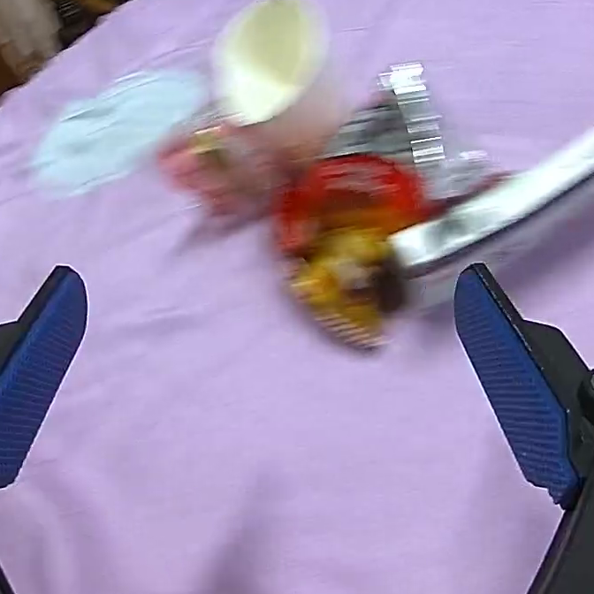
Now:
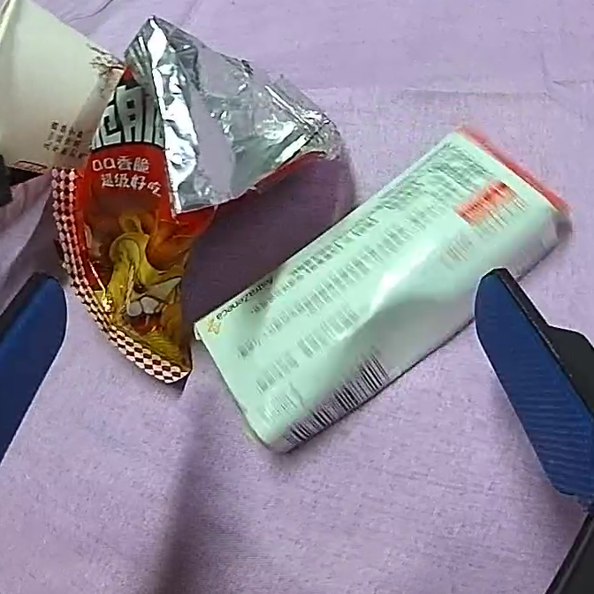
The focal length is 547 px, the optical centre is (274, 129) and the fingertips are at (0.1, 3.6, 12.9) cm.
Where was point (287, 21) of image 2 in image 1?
[456, 77]
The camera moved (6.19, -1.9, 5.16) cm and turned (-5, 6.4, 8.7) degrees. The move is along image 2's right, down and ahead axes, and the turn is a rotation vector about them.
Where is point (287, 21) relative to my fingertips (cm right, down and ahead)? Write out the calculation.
Same point in image 1: (456, 77)
Lens distortion: too large to triangulate
Depth by eye ≈ 28.2 cm
Right of the camera = (x - centre x) × depth / focal length = (287 - 274) × 28.2 / 547 = 0.7 cm
Down from the camera = (y - centre y) × depth / focal length = (21 - 129) × 28.2 / 547 = -5.6 cm
From the fingertips = (right, down, depth) - fingertips = (0.7, -5.6, 28.2) - (0.1, 3.6, 12.9) = (0.6, -9.2, 15.3) cm
Between the fingers? no
